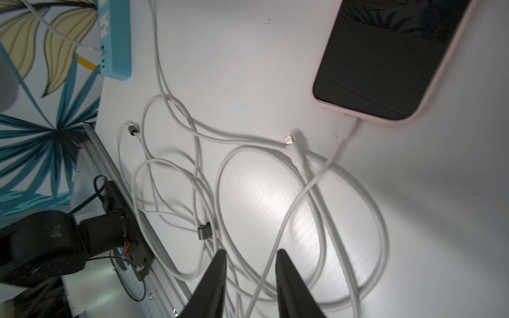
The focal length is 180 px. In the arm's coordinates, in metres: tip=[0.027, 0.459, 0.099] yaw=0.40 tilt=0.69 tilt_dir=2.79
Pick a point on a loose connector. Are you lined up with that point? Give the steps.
Loose connector: at (289, 140)
Spot straight below the gripper: (299, 213)
Offset right in the picture ~ -0.007 m
Offset up in the picture ~ 0.065 m
Picture right, in the arm's axes = (cos(yaw), sin(yaw)) = (cos(0.40), sin(0.40)) = (0.921, 0.389)
Picture up, in the arm's axes = (-sin(yaw), cos(yaw)) = (-0.389, 0.921)
Move = offset right * picture right + offset up * picture up = -0.007 * (0.921, 0.389) + 0.065 * (-0.389, 0.921) = (-0.032, 0.057) m
Target = tip + move = (0.027, 0.459) + (-0.032, 0.057) = (-0.005, 0.516) m
Distance to move = sqrt((-0.032)**2 + 0.057**2) = 0.065 m
Lined up (within 0.02 m)? 0.065 >= 0.02, so no
